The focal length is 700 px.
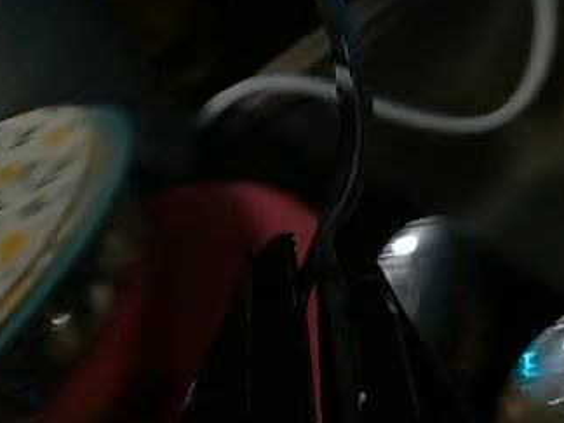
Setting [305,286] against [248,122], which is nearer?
[305,286]

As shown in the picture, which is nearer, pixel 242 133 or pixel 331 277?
pixel 331 277

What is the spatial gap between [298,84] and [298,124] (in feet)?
0.12

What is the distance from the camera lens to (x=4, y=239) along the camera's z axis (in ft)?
0.69

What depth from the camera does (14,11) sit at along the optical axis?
29.4 cm

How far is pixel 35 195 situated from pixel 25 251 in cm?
3.7

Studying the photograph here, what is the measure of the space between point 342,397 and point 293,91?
38.0 cm

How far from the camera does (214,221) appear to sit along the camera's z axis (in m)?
0.29

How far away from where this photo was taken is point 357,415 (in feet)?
0.24

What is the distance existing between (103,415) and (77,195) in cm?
6.9

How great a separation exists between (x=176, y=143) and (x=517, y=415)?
0.809 feet

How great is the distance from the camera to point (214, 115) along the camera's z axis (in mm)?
429

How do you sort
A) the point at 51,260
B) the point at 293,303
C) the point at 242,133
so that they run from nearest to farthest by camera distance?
the point at 293,303, the point at 51,260, the point at 242,133

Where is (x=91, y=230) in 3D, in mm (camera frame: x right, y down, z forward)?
(-55, 6, 200)

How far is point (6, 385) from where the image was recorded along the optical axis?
0.18 meters

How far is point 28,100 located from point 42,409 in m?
0.16

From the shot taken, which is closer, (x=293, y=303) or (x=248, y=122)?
(x=293, y=303)

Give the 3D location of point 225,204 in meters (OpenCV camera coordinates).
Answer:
(-0.024, -0.003, 0.296)

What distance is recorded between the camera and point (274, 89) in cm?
44.5

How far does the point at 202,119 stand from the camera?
16.66 inches

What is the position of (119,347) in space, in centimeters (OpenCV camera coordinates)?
(-5.1, 4.2, 21.7)

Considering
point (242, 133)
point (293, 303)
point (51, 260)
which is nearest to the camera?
point (293, 303)

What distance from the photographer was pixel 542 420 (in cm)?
19.4
